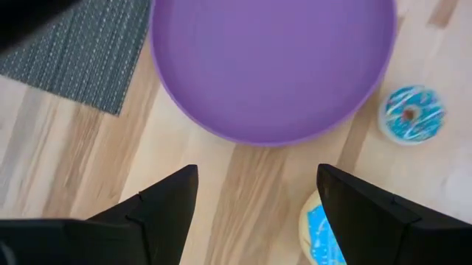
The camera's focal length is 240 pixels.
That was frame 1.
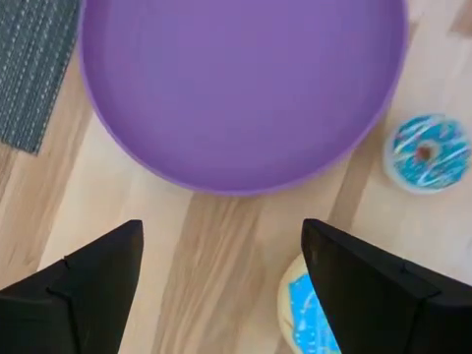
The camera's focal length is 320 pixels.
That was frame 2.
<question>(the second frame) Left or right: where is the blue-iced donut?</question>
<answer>right</answer>
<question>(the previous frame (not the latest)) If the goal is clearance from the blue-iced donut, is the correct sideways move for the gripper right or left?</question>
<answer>left</answer>
